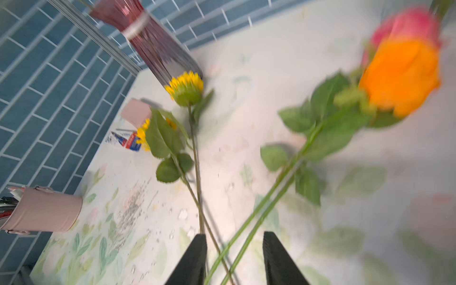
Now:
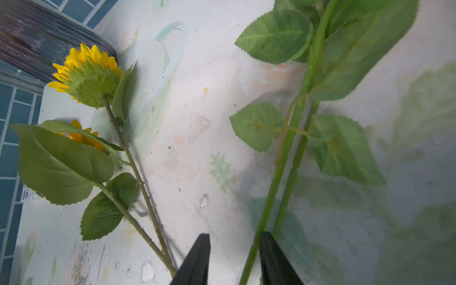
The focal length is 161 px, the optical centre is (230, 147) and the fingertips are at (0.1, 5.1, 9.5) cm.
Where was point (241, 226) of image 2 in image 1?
[247, 206]
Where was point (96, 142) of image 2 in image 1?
[177, 127]
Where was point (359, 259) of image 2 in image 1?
[299, 240]
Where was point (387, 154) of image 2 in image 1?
[330, 197]
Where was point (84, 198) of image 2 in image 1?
[164, 157]
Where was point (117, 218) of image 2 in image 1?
[177, 177]
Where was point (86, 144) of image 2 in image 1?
[170, 126]
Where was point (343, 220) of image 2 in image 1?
[299, 220]
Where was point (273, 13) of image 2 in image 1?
[300, 109]
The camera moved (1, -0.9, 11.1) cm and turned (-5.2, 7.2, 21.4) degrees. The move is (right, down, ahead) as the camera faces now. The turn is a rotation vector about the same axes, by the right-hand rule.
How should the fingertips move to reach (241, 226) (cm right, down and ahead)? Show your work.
Match in image 1: (247, 206)
Lens distortion: small
Corrected for the turn = (247, 206) rotated by (5.2, -7.2, -21.4) degrees = (244, 183)
Shift in y = 183 - 226 = -43 px
Pixels from centre = 183 - 147 = 36 px
Depth = (focal length * move down - pixels from centre * move ahead) / shift = (161 * (-0.9) - 36 * 11.1) / (-43) = (-144.9 - 399.6) / (-43) = -544.5 / (-43) = 12.7 cm
Right of the camera: about 0.8 cm
Down from the camera: about 5.8 cm
Offset = (right, down, depth) - fingertips = (0.8, 5.8, 12.7) - (0.1, 5.1, 9.5) = (0.7, 0.7, 3.2) cm
Would the fingertips close on that exact spot? no
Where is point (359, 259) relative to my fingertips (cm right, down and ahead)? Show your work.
Match in image 1: (299, 240)
Lens distortion: small, but non-square pixels can throw off triangulation
Estimated depth: about 9.1 cm
Right of the camera: about 7.3 cm
Down from the camera: about 5.9 cm
Offset = (right, down, depth) - fingertips = (7.3, 5.9, 9.1) - (0.1, 5.1, 9.5) = (7.2, 0.8, -0.4) cm
Would the fingertips close on that exact spot? no
